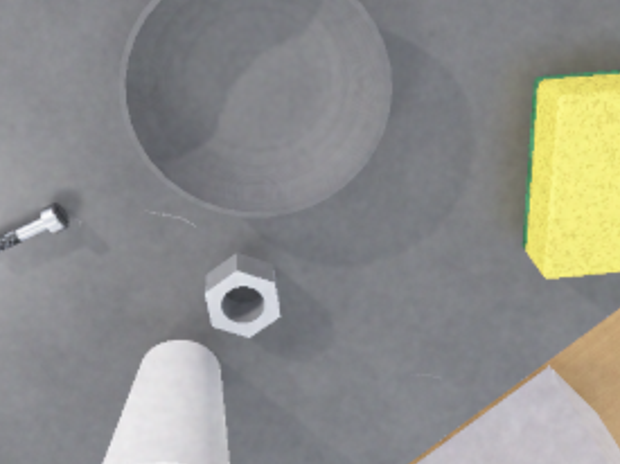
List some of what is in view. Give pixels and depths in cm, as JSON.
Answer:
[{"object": "sponge", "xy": [603, 170], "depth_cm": 35.7}, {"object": "cup", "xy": [172, 435], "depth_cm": 34.9}, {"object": "bolt", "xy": [28, 230], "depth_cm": 37.5}, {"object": "nut", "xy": [244, 311], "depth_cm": 41.2}, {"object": "bowl", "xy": [255, 86], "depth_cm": 35.5}]

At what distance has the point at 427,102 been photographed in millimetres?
370

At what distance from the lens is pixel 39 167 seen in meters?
0.37

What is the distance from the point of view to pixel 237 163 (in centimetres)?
36.9

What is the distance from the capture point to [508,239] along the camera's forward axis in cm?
41.4

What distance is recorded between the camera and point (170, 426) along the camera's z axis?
35.5 centimetres

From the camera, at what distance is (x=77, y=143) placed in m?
0.37

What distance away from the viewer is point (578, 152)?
351 millimetres

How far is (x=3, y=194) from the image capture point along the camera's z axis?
0.38 m
